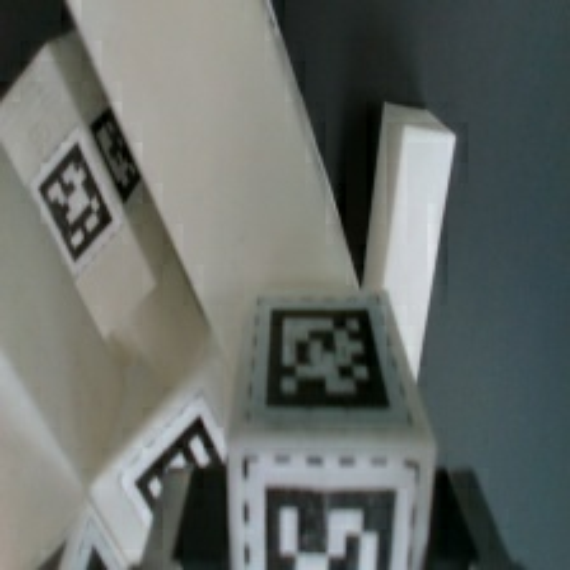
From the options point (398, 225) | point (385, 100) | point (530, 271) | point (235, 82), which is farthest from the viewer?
point (530, 271)

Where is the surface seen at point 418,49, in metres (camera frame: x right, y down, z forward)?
(0.056, -0.056, 0.174)

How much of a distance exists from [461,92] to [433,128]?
0.04 meters

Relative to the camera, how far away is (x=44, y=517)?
0.11 m

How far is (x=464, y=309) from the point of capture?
0.665 ft

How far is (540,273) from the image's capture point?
20.1 cm

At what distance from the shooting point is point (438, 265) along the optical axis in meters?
0.20

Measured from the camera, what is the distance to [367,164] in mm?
184

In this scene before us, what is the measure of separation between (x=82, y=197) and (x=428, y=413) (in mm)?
174

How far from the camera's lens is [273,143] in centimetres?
10.0

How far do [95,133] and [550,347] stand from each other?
222mm

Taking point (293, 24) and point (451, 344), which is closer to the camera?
point (293, 24)

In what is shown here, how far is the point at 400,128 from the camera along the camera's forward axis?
0.15 m

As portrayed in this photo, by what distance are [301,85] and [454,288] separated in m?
0.10

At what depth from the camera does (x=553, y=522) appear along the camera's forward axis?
0.24m

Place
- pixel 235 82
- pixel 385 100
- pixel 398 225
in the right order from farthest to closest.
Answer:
1. pixel 385 100
2. pixel 398 225
3. pixel 235 82

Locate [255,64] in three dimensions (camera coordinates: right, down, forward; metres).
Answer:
(-0.008, -0.029, 0.096)

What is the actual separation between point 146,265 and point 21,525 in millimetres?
62

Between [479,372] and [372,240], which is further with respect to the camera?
[479,372]

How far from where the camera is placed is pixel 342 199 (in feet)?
0.61

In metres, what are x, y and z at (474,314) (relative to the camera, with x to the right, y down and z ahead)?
(0.094, 0.010, 0.204)

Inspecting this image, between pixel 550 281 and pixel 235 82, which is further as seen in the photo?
pixel 550 281
